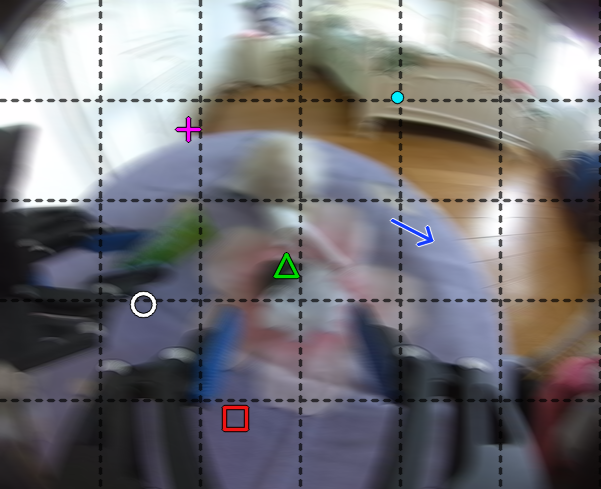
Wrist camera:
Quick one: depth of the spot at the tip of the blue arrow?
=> 172 millimeters
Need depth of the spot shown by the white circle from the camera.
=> 159 millimeters
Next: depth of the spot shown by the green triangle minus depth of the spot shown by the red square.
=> 49 millimeters
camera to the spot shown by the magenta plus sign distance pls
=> 1266 millimeters
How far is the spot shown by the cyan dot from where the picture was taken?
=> 1039 millimeters
